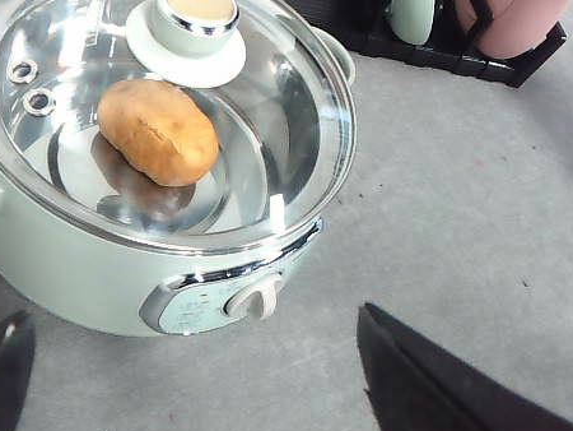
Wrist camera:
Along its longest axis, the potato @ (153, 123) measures 0.090 meters.
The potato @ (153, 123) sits 0.381 meters from the camera.
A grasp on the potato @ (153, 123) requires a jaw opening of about 0.061 meters.
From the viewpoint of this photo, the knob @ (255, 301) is 0.337 meters away.
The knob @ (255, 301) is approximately 0.033 meters in width.
